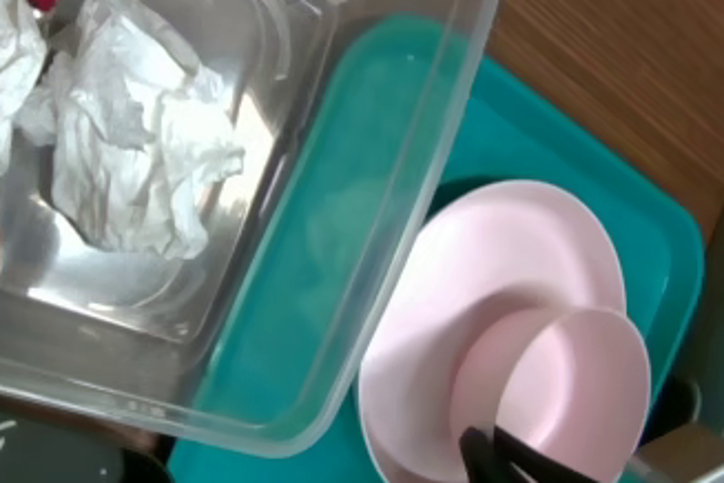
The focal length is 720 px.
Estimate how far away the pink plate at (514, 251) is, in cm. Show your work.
True size ~ 18.1 cm
Edge pixels: (379, 468), (574, 199)
Apparent size = sqrt((574 - 379)**2 + (468 - 199)**2) = 332 px
Depth = focal length * true size / apparent size = 720 * 18.1 / 332 = 39.3 cm
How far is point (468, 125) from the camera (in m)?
0.373
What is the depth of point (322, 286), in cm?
26.9
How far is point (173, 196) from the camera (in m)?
0.267
